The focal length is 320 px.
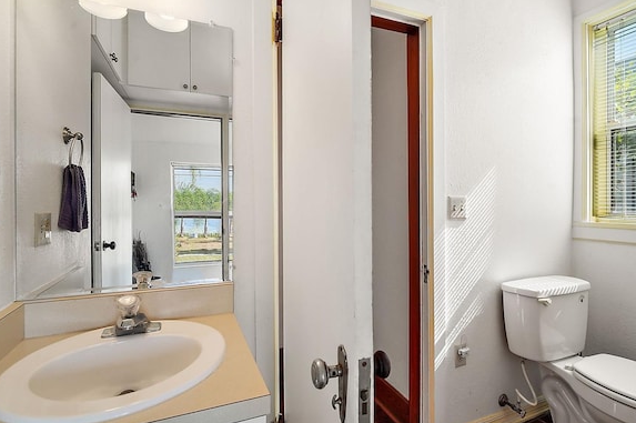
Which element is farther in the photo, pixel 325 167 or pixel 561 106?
pixel 561 106

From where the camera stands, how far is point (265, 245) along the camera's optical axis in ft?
3.90

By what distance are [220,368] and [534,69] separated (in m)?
1.94

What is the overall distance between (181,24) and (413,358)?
1.70 meters

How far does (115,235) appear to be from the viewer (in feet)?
3.49

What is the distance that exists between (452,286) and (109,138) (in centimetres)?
148

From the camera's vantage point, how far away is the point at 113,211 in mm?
1059

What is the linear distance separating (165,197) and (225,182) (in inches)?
8.0

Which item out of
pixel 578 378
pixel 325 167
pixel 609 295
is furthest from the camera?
pixel 609 295

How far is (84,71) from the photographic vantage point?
1.01 meters

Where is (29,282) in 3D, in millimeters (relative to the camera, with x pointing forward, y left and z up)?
(917, 800, -197)

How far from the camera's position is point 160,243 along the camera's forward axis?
1117 millimetres

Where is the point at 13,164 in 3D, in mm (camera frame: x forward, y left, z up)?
(892, 822, 126)

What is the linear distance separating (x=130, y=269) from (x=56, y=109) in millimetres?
525

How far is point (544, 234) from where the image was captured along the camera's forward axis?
171 cm

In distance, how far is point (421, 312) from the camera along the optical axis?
1.50 meters

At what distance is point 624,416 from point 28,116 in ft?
7.11

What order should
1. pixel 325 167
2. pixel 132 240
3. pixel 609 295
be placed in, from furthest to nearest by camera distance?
pixel 609 295 > pixel 132 240 > pixel 325 167

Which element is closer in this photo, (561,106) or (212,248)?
(212,248)

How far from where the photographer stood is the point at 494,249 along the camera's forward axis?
157cm

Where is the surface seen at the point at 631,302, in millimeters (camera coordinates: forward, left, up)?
(1581, -1561, -454)

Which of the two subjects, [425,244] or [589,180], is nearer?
[425,244]

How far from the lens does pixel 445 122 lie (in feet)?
4.67
